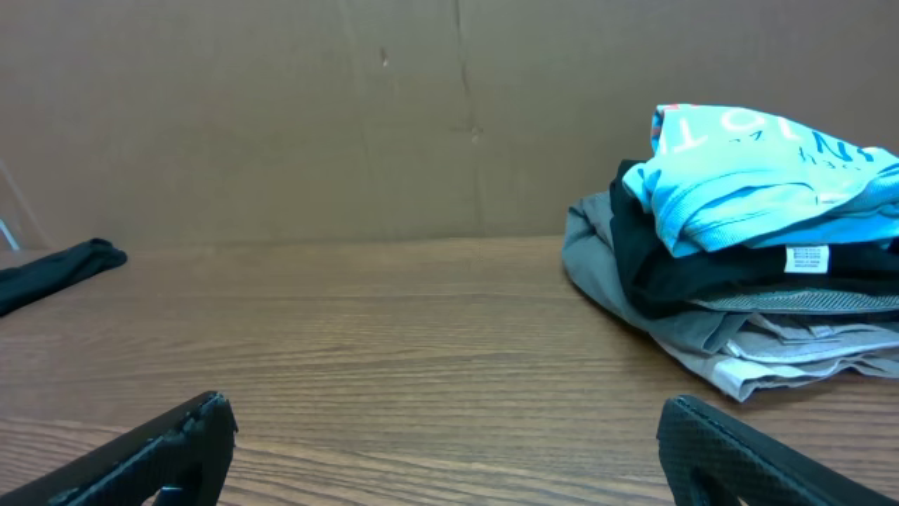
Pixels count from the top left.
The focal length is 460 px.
How far must the fingertips go to be at the light blue T-shirt at [750, 180]? (in inches) Roughly is fine. Format: JSON
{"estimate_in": 13}
Lateral offset direction of the white tag at [806, 257] relative to the TCP: left or right? Format: JSON
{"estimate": "right"}
How far does the hand have to reach forward to get level with the white tag at [806, 257]? (in inches) Roughly is fine. Format: JSON
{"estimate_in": 8}
